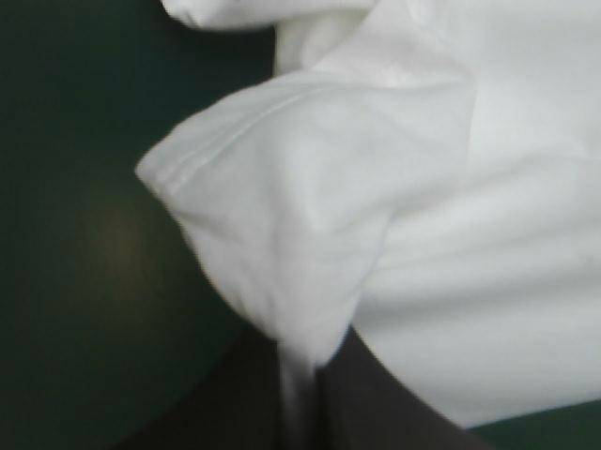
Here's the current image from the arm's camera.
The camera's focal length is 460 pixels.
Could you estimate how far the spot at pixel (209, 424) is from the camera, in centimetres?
6.4 centimeters
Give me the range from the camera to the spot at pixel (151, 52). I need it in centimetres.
21.2 centimeters
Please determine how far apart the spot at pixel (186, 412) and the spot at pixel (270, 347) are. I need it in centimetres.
2.3 centimeters
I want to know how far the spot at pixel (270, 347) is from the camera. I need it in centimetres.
8.8 centimeters
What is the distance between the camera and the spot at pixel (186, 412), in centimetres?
6.8 centimeters
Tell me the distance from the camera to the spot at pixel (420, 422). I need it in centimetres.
6.5 centimeters
